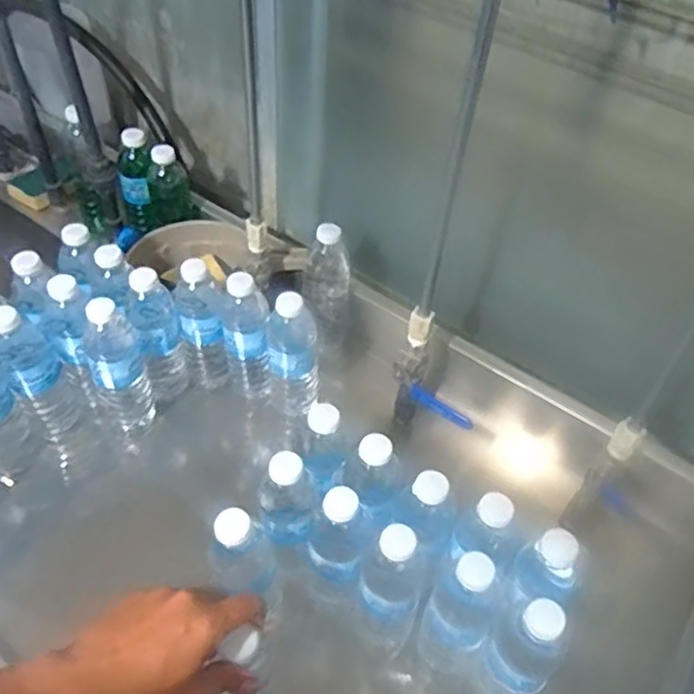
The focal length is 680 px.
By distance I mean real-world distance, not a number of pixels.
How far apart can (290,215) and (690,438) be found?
2.070ft

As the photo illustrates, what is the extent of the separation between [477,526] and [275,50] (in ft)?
2.107

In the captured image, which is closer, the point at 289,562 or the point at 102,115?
the point at 289,562

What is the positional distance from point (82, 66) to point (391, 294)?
570 mm

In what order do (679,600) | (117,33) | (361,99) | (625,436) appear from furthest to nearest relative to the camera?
(117,33)
(361,99)
(679,600)
(625,436)

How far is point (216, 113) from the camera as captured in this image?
1121mm

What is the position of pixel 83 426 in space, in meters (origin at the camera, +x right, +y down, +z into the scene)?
(-0.342, 0.103, 0.889)

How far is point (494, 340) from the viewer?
0.958 metres

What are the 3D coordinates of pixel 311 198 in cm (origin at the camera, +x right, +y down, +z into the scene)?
(-5.3, -21.9, 101.1)

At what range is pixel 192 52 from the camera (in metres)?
1.053

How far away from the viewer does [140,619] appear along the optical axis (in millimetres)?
470

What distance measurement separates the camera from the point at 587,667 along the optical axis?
2.417 feet

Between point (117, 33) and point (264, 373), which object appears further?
point (117, 33)

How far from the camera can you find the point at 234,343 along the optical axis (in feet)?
2.753

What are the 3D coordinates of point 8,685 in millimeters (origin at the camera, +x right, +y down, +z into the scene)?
(-206, 206, 415)

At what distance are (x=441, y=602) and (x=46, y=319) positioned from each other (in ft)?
1.820

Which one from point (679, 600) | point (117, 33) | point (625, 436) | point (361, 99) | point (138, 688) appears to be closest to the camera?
point (138, 688)

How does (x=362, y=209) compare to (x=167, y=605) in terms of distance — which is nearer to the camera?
(x=167, y=605)

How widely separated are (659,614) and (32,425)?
0.771 metres

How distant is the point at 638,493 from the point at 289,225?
0.621 metres

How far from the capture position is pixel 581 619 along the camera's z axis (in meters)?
0.768

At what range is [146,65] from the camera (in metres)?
1.109

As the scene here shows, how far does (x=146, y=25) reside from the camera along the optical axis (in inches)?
41.85
